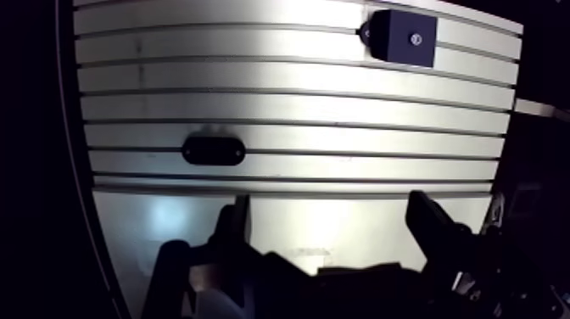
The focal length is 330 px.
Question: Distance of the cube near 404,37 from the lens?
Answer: 39.2 centimetres.

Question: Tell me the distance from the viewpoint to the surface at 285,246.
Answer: 60.5 centimetres.

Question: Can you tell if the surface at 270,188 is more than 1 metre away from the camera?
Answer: No.

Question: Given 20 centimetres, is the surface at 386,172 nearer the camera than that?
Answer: No.

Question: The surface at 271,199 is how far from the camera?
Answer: 55.7 centimetres.

